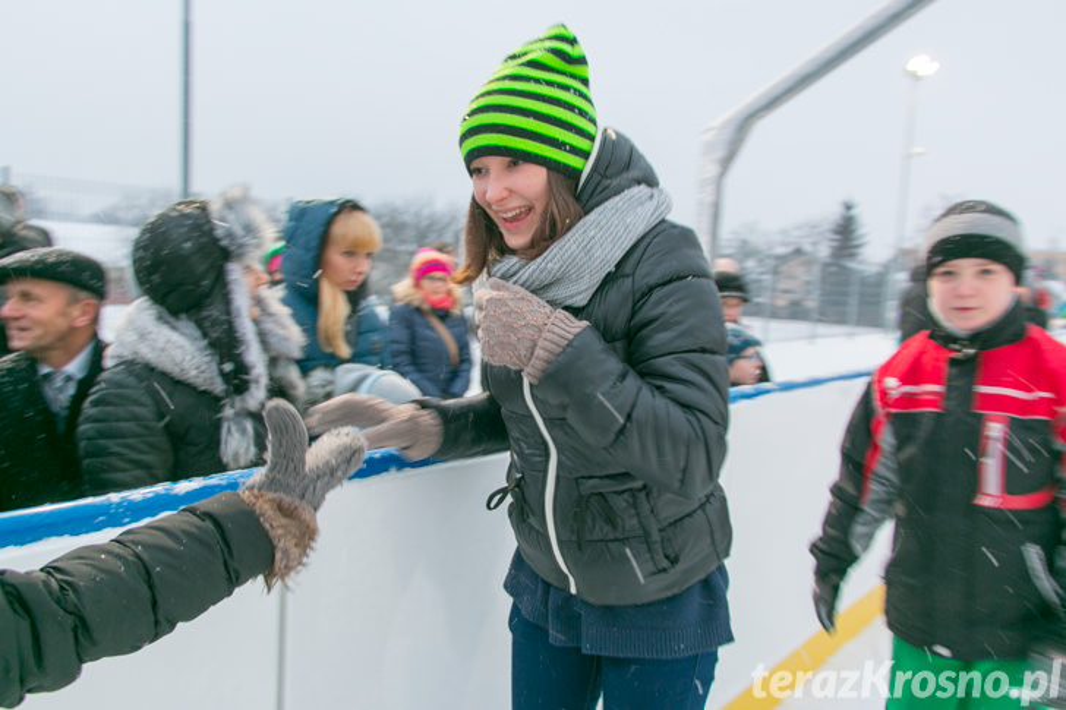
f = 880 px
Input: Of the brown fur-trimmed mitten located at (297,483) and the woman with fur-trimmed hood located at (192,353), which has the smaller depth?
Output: The nearer one is the brown fur-trimmed mitten.
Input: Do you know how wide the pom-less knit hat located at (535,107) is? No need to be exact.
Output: It's about 24 centimeters across.
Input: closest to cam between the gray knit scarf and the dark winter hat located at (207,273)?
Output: It looks like the gray knit scarf is nearer.
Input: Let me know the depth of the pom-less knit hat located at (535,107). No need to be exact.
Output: Somewhere near 129 centimeters.
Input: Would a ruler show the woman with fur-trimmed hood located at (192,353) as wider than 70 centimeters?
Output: no
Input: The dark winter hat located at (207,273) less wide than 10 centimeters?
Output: no
